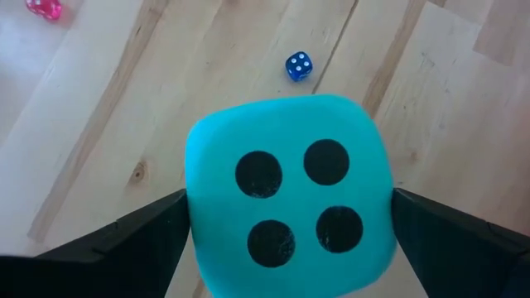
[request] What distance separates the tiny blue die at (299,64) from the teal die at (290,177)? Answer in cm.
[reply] 9 centimetres
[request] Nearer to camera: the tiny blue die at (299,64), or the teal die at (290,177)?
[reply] the teal die
